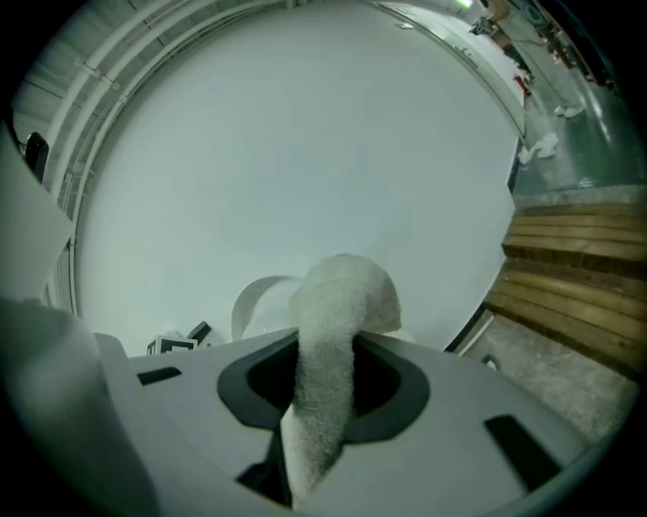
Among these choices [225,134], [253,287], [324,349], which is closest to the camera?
[324,349]

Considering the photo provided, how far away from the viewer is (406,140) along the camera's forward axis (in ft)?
1.619

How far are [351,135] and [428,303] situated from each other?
75.5 cm

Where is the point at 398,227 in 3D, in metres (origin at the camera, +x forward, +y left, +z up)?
(0.527, -0.279, 0.104)

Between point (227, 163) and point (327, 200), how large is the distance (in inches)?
16.07

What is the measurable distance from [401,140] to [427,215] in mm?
325

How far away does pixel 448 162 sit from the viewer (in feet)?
1.681

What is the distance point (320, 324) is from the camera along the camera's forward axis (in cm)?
8.1

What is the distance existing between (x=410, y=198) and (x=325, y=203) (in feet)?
1.095

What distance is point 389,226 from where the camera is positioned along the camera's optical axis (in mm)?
525

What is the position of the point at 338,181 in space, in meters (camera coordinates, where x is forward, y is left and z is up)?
(0.500, -0.051, 0.261)

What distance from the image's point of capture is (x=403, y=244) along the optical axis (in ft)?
1.755

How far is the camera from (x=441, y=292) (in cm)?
57.0

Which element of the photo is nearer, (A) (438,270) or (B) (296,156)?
(B) (296,156)

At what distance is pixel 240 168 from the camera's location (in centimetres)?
47.3

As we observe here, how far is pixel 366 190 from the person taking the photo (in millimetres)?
507
